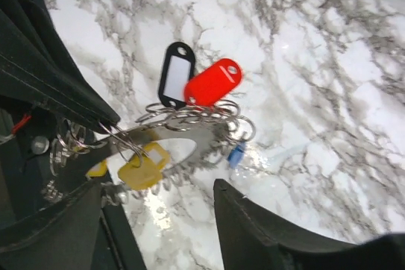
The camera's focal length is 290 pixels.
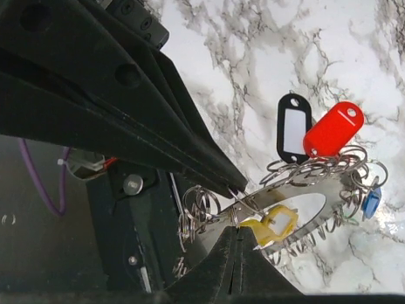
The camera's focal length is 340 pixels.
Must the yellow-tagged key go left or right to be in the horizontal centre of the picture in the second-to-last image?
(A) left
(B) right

B

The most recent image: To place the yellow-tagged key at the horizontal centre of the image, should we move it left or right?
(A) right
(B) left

B

